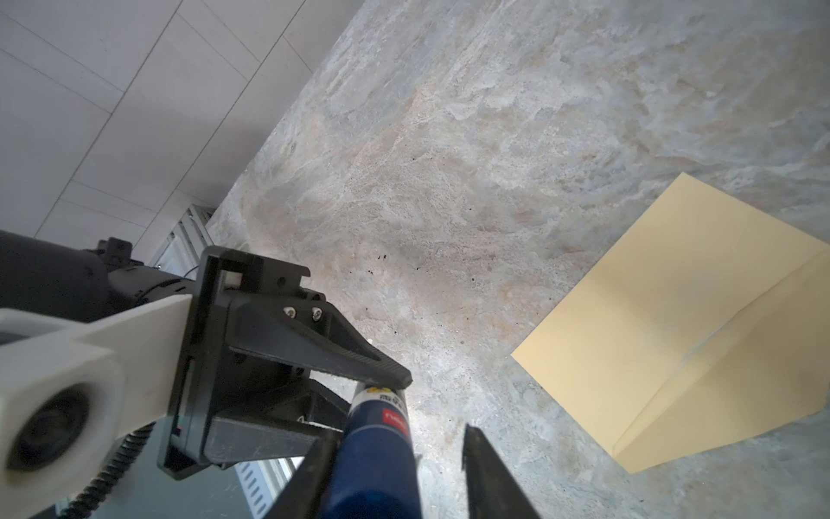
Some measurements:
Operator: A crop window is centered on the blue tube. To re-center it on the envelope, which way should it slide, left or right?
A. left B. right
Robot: B
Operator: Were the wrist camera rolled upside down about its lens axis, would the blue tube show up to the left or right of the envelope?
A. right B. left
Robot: A
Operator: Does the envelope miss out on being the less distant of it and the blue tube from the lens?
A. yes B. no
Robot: A
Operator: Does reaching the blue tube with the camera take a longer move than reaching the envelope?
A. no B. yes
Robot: A
